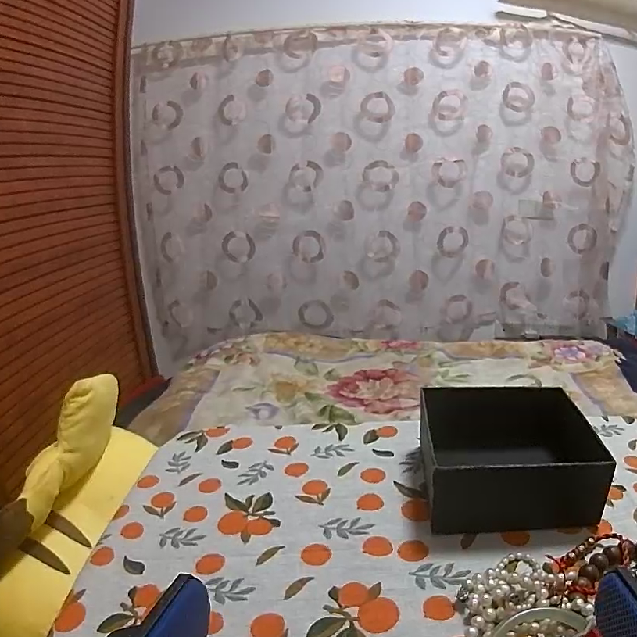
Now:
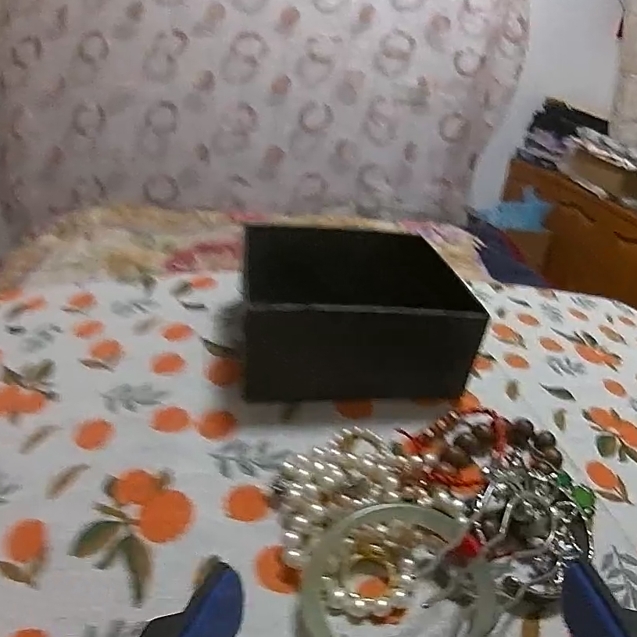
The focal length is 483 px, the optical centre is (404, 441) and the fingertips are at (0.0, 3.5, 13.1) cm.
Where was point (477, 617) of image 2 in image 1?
out of view
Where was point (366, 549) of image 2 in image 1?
out of view
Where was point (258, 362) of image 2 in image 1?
[442, 505]
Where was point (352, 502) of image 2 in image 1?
[514, 607]
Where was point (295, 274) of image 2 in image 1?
[465, 432]
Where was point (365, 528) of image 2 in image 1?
[523, 625]
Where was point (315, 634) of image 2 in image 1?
out of view
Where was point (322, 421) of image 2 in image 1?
[492, 548]
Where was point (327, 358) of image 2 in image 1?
[495, 502]
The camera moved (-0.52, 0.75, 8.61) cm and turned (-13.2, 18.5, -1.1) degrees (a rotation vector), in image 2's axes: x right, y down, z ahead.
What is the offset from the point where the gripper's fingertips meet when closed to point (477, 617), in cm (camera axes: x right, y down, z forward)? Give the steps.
In image 1: out of view, so can't triangulate
Depth: about 17.2 cm
Right of the camera: about 2.8 cm
Down from the camera: about 6.6 cm
Offset = (right, down, depth) - fingertips = (2.8, 6.6, 17.2) - (0.0, 3.5, 13.1) = (2.8, 3.1, 4.1) cm
Is that point where the fingertips would close? no
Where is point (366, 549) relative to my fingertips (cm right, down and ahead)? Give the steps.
In image 1: out of view, so can't triangulate
Depth: about 18.4 cm
Right of the camera = (x - centre x) * depth / focal length = (366 - 404) * 18.4 / 483 = -1.4 cm
Down from the camera = (y - centre y) * depth / focal length = (549 - 441) * 18.4 / 483 = 4.1 cm
Offset = (right, down, depth) - fingertips = (-1.4, 4.1, 18.4) - (0.0, 3.5, 13.1) = (-1.4, 0.6, 5.3) cm
Is that point where the fingertips would close? no
